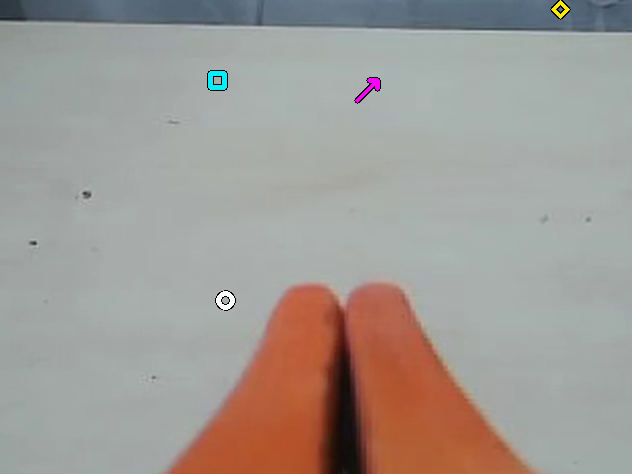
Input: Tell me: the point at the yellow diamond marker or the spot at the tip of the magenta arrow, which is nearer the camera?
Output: The spot at the tip of the magenta arrow
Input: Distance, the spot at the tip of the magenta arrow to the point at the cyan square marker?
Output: About 10.1 centimetres
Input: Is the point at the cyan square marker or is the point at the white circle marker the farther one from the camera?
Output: The point at the cyan square marker
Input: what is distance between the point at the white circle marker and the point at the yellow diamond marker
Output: About 39.6 centimetres
